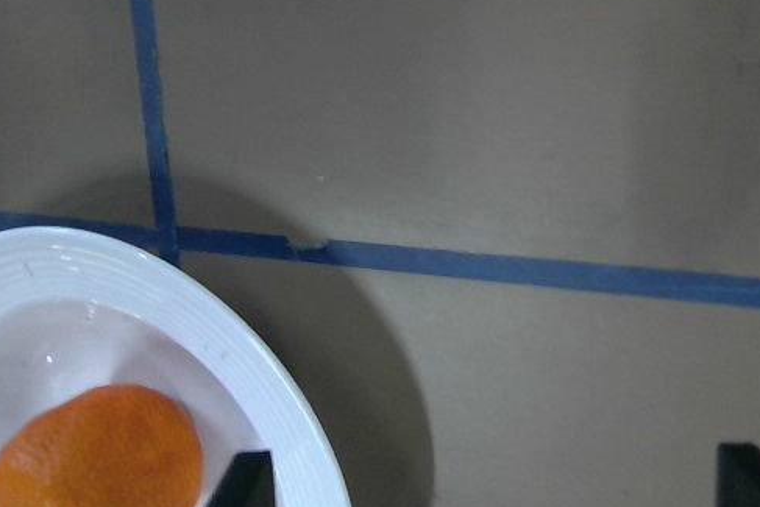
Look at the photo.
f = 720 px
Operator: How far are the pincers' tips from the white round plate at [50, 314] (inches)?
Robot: 8.2
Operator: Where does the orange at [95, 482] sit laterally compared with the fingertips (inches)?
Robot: 5.2 to the left
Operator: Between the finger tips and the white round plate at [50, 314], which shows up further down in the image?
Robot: the finger tips
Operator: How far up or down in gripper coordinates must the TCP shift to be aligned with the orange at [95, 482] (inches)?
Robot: 1.9 down
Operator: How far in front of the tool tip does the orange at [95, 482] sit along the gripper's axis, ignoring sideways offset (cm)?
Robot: 9.0
